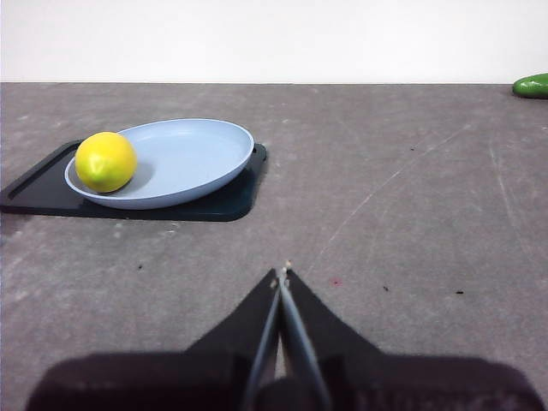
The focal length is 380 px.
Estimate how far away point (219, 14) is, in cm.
69.4
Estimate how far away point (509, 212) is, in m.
0.371
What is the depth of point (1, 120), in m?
0.611
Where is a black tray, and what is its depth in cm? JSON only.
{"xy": [40, 192], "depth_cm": 41.1}
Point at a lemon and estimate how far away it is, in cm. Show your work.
Pixel: (105, 156)
Endpoints: (83, 183), (127, 139)
Size in the image = sqrt((127 - 83)**2 + (183 - 139)**2) = 62 px
Real size ~ 6.3 cm
Distance from the camera = focal length * real size / size in the image = 380 * 6.3 / 62 = 38.6 cm
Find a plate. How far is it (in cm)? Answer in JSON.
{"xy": [189, 157], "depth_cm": 45.6}
